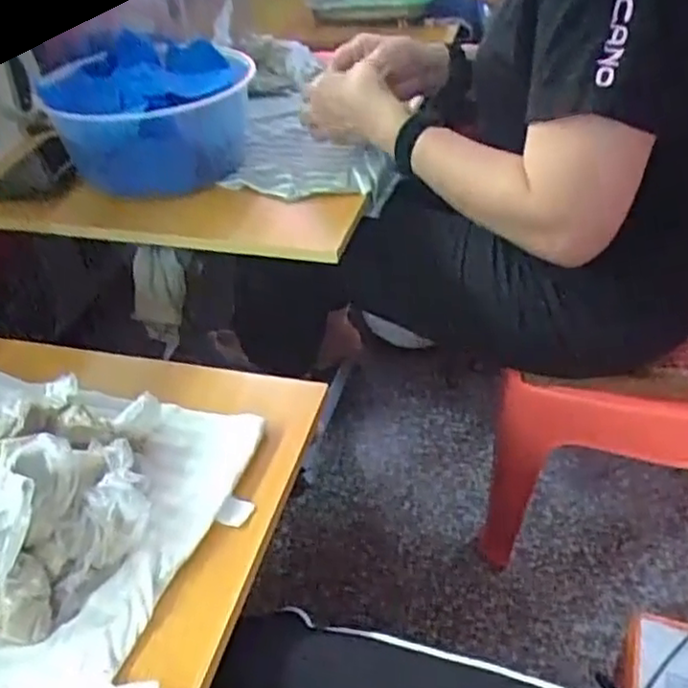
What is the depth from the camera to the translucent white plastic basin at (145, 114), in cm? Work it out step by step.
Edges: (35, 94), (247, 94)
True span parallel to the image plane ≈ 23.6 cm
Span in pixels = 247 - 35 = 212 px
Focal length ≈ 700 px
Distance from the camera = focal length * true span / span in pixels = 700 * 23.6 / 212 = 77.9 cm
